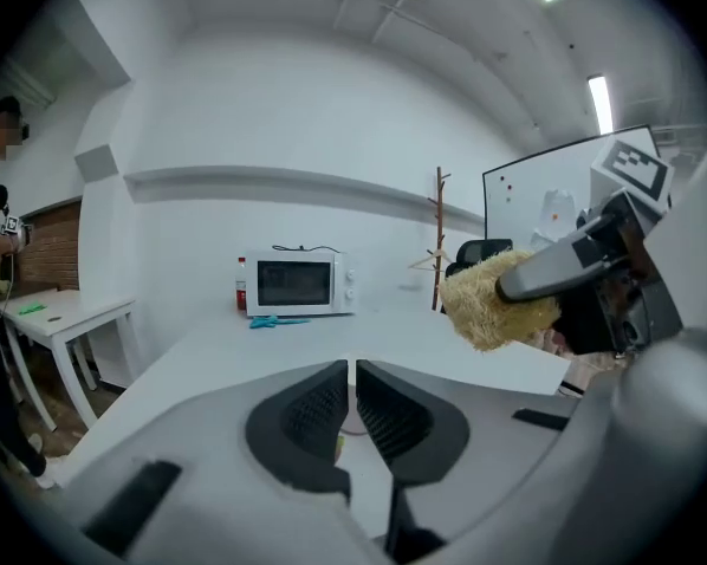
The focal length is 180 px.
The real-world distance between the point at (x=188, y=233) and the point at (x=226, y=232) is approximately 24.6 cm.
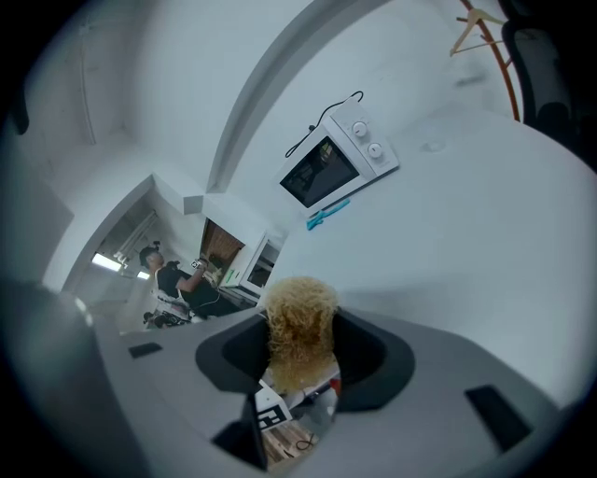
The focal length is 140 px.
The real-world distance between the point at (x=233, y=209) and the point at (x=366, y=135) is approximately 141.2 cm.
